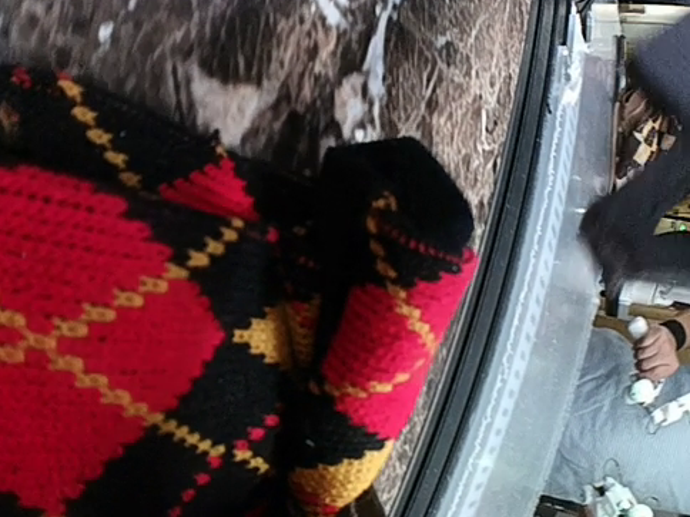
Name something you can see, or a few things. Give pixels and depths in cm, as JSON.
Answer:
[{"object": "argyle sock", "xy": [54, 343], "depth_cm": 4.7}]

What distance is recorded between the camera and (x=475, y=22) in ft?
0.495

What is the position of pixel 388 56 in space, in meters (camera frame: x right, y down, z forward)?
(0.011, -0.048, 0.110)

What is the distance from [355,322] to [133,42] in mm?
53

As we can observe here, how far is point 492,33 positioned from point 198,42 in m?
0.136

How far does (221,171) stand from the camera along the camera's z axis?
0.220 feet

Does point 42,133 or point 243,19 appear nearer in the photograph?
point 42,133

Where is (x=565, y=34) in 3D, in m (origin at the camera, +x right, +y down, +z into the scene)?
(0.146, -0.143, 0.275)

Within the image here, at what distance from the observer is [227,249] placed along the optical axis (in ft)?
0.216

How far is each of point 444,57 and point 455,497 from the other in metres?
0.186

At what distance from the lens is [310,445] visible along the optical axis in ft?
0.253

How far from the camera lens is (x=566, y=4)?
0.912ft

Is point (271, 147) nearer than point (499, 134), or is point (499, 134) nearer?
point (271, 147)

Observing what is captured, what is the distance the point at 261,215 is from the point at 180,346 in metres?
0.023

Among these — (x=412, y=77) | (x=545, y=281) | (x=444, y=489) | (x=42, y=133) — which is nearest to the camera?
(x=42, y=133)

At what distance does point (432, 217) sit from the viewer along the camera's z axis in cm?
7.4

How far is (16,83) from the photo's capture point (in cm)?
4.3

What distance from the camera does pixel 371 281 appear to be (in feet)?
0.242
